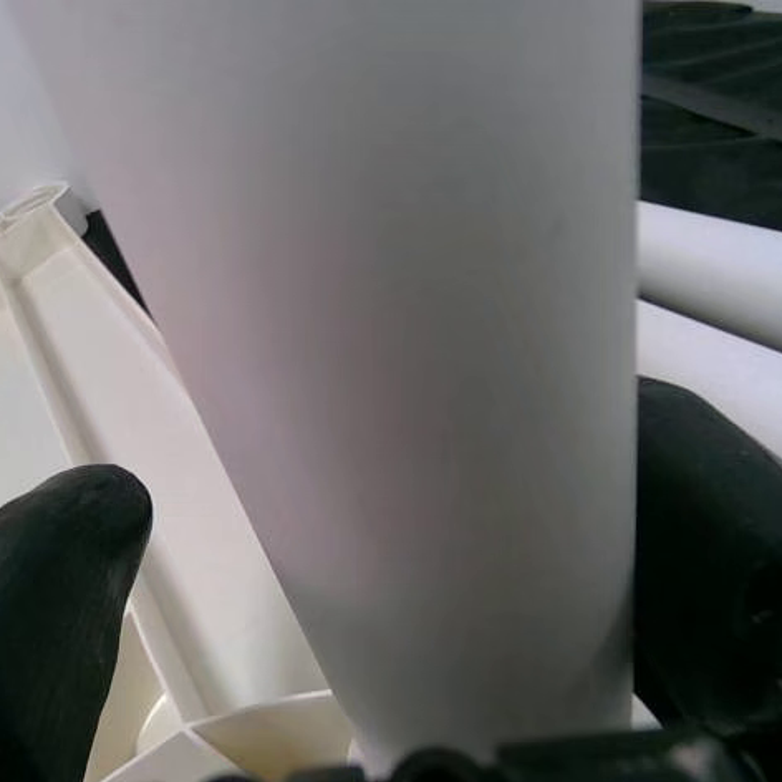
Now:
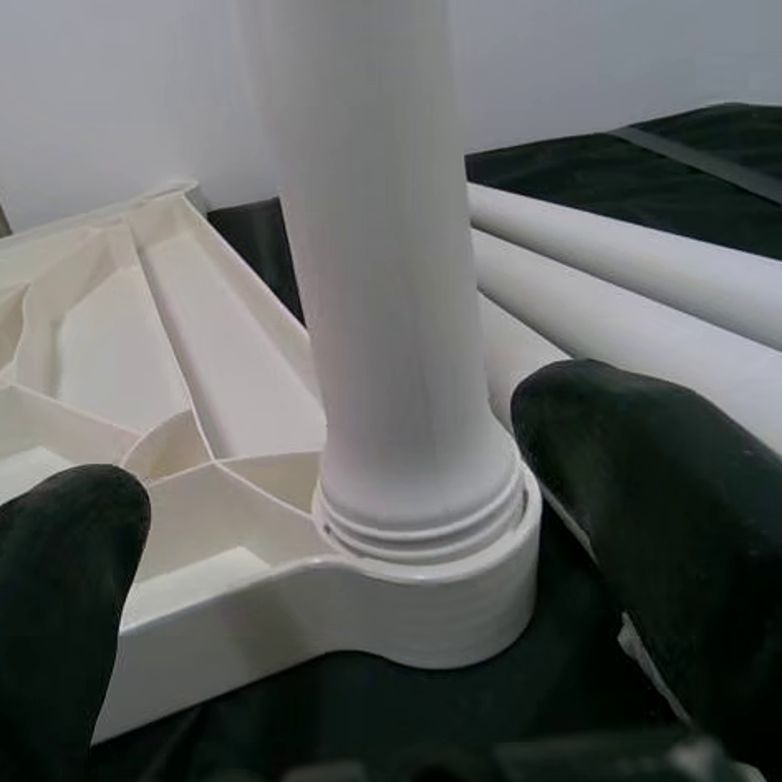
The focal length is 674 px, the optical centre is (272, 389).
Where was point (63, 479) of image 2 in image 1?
on the gripper
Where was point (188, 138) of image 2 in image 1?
[42, 130]
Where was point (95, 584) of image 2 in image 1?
on the gripper
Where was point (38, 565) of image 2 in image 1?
on the gripper
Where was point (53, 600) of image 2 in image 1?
on the gripper
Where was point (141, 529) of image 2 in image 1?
on the gripper
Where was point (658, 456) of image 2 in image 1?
on the gripper
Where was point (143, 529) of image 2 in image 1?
on the gripper
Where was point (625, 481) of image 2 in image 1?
on the gripper
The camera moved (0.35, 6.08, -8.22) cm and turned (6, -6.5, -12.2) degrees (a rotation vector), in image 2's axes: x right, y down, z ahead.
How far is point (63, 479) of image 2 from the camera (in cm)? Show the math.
In image 1: it moves with the camera, so can't triangulate
Depth by eye: about 8.9 cm
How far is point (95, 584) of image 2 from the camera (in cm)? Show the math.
In image 1: it moves with the camera, so can't triangulate
Depth by eye: about 7.9 cm
